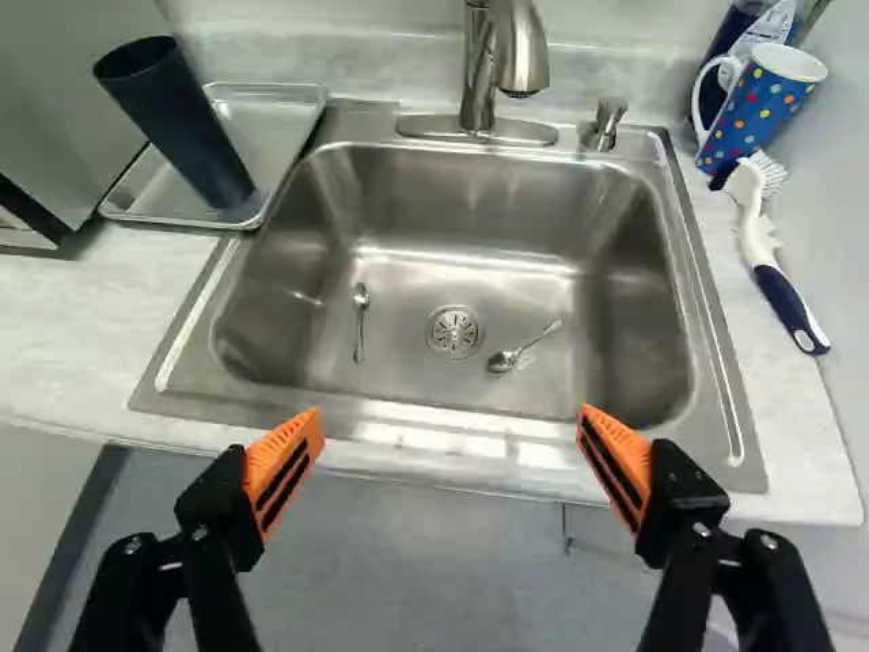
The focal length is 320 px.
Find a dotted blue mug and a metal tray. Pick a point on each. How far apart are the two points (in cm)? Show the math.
Dotted blue mug: pixel (780, 78), depth ≈ 34.3 cm
Metal tray: pixel (266, 118), depth ≈ 52.6 cm
Difference in the image plane ≈ 67.3 cm
Depth difference = 52.6 - 34.3 = 18.3 cm
Total distance = sqrt(difference in the image plane^2 + depth difference^2) = sqrt(67.3^2 + 18.3^2) = 69.7 cm
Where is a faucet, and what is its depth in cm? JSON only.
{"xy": [505, 37], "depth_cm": 26.3}
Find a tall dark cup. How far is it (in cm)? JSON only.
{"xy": [150, 78], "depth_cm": 29.1}
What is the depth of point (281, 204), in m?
0.445
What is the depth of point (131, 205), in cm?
40.9
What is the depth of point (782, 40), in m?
0.368
